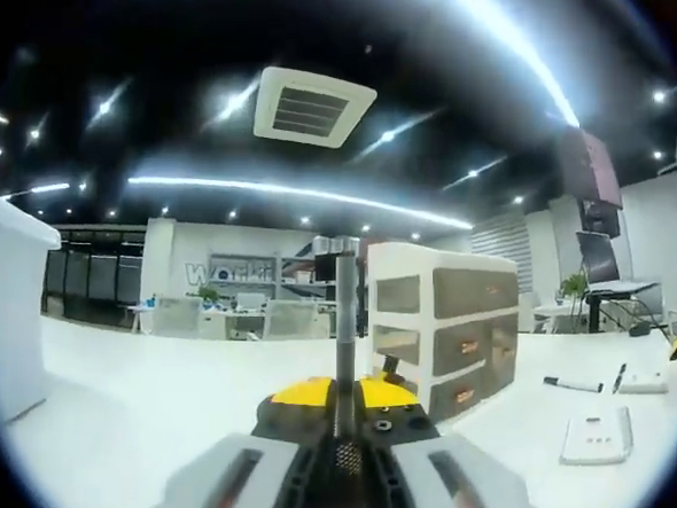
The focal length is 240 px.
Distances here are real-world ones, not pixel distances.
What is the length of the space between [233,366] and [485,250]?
554.8 centimetres

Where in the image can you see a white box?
(8,305)

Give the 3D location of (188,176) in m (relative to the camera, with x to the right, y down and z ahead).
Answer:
(-2.362, -1.252, 3.158)

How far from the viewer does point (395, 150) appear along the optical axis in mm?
2950

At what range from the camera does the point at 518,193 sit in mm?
3595

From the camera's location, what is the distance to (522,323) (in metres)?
3.390

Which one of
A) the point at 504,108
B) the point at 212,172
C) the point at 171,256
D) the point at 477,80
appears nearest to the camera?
the point at 477,80

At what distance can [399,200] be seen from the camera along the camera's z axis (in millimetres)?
4291

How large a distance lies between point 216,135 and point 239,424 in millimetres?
3107

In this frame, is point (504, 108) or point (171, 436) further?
point (504, 108)

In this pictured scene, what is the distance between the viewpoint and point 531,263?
372.6 cm

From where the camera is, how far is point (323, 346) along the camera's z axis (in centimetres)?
82.3

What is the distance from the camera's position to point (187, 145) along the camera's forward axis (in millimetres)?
2498

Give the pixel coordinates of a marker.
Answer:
(573, 384)

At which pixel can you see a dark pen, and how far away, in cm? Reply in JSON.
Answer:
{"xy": [344, 311], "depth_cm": 11.8}

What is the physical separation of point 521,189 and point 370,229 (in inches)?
141.01

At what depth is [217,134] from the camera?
2.448m

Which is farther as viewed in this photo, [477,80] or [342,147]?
[342,147]

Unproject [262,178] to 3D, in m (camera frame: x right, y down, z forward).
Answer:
(-1.188, -1.183, 3.522)

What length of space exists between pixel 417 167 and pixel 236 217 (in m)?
3.669
